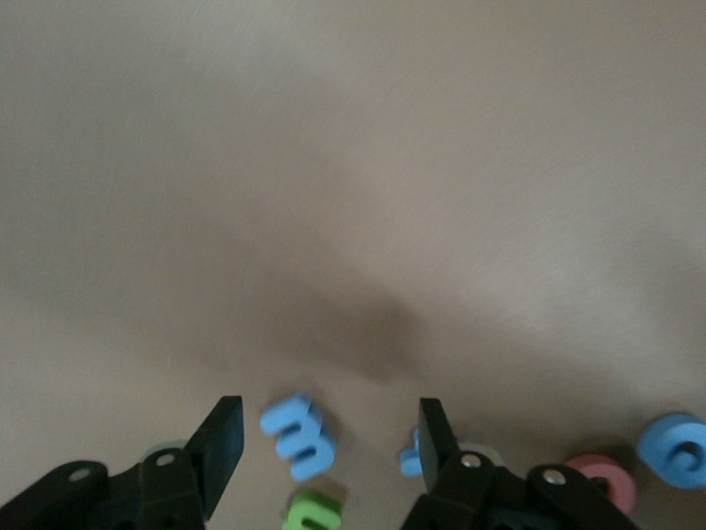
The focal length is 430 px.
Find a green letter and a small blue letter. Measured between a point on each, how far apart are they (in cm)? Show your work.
Green letter: at (312, 512), depth ≈ 20.0 cm
Small blue letter: at (410, 459), depth ≈ 19.2 cm
Gap in the image plane ≈ 5.3 cm
Depth gap = 20.0 − 19.2 = 0.8 cm
Total distance = √(gap in the image plane² + depth gap²) = √(5.3² + 0.8²) = 5.4 cm
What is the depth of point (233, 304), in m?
0.191
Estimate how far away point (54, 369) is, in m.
0.202
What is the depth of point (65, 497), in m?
0.096
